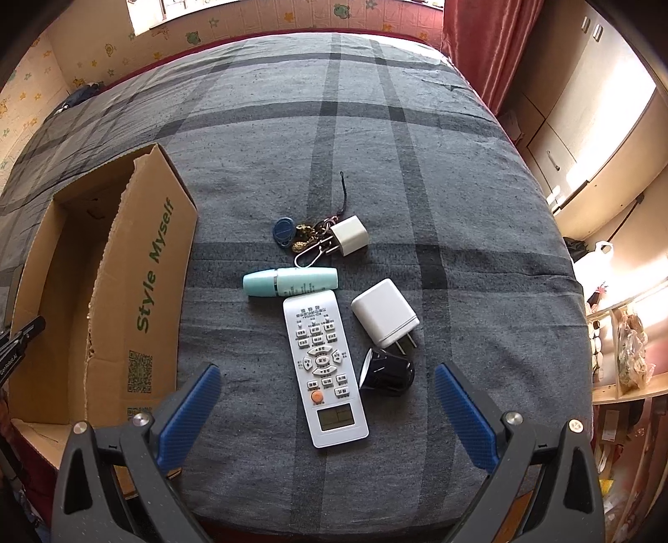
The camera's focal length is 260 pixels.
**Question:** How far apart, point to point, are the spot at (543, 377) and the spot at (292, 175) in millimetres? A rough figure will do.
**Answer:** 381

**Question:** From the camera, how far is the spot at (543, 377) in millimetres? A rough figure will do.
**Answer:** 196

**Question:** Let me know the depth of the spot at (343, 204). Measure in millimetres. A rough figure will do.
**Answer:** 282

